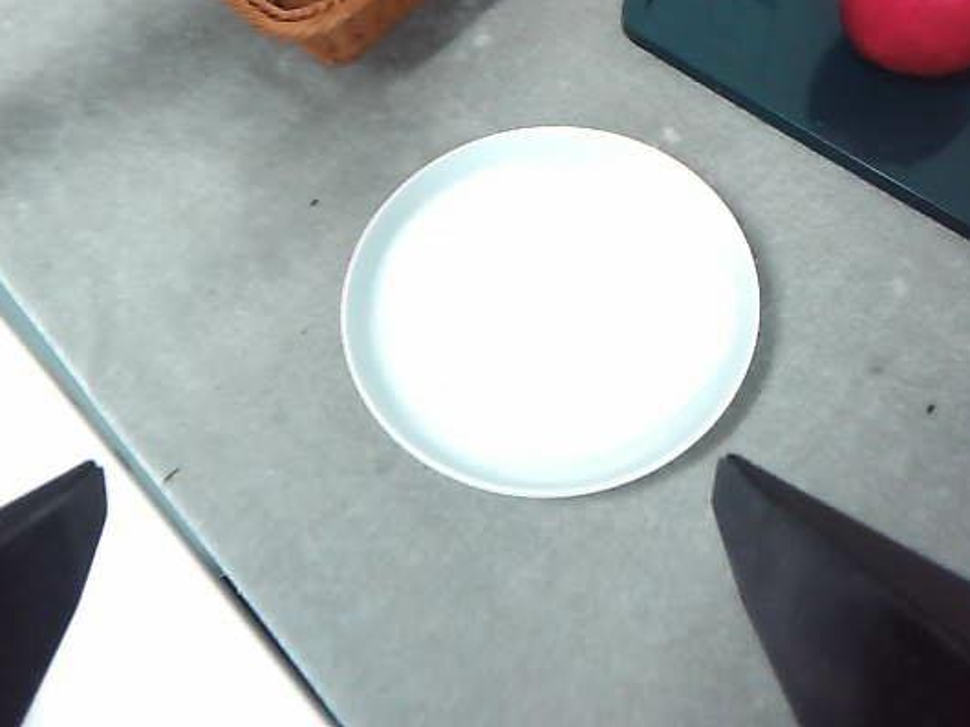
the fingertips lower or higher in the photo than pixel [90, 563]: higher
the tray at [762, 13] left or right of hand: right
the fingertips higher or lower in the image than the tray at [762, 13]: lower
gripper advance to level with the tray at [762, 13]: 0.35 m
